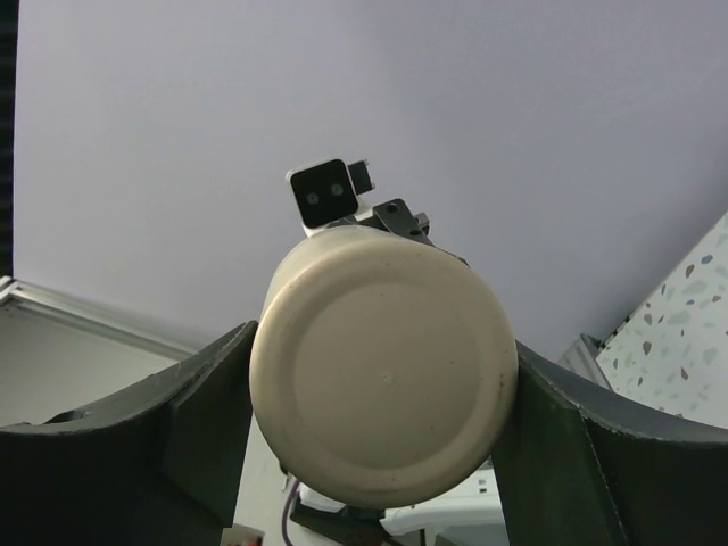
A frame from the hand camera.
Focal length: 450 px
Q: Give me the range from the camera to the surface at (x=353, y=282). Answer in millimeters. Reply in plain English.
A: The depth of the surface at (x=353, y=282) is 99mm.
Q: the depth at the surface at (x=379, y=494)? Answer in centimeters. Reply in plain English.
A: From the lens, the surface at (x=379, y=494) is about 10.3cm away.
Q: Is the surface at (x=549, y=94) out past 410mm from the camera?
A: yes
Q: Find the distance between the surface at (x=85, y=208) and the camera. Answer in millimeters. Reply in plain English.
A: From the lens, the surface at (x=85, y=208) is about 659mm away.
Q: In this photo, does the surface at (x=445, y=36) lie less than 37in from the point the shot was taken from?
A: yes
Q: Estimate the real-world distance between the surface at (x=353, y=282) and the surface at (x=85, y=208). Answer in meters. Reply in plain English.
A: The distance separating the surface at (x=353, y=282) and the surface at (x=85, y=208) is roughly 0.709m.
